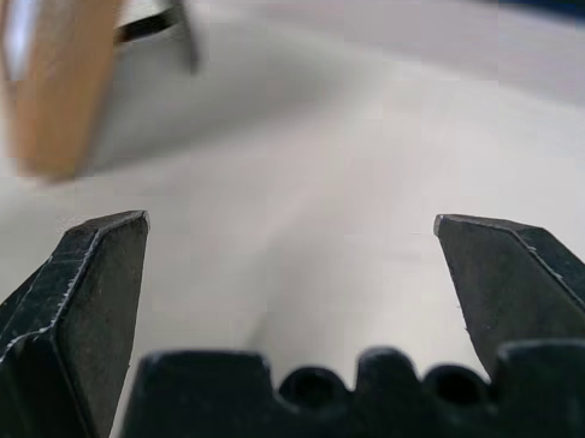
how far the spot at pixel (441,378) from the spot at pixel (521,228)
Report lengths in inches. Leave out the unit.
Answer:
1.4
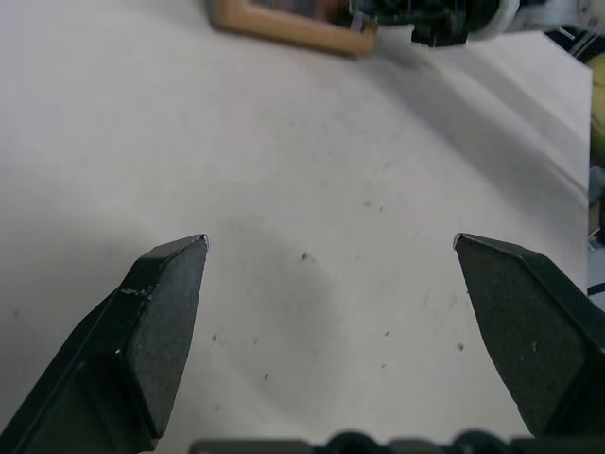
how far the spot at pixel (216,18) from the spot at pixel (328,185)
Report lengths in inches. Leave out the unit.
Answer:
4.8
